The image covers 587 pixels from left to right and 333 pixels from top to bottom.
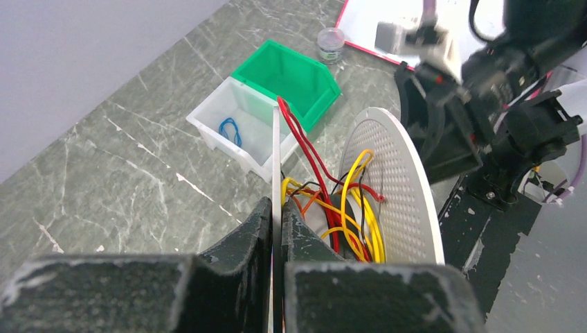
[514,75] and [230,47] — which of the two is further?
[230,47]

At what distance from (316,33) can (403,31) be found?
1.767 ft

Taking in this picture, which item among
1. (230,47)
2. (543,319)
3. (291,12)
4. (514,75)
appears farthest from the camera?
(291,12)

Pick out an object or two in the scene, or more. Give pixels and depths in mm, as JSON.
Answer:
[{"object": "white spool", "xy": [395, 187], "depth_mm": 154}]

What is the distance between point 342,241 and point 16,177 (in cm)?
71.0

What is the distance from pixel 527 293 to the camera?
0.44 metres

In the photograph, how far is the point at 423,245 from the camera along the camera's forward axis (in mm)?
126

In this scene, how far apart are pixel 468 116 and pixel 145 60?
69.8 centimetres

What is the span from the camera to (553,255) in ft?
1.52

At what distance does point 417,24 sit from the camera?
0.23 metres

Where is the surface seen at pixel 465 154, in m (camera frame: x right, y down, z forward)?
(0.173, -0.014, 0.297)

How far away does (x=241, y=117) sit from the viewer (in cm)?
61.9

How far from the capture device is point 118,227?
52.8cm

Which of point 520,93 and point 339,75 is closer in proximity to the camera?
point 520,93

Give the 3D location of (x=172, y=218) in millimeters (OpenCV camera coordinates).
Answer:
(-214, 89, 531)

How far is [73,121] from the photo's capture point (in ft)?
2.10

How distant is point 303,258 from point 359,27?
687mm

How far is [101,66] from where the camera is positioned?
24.63 inches
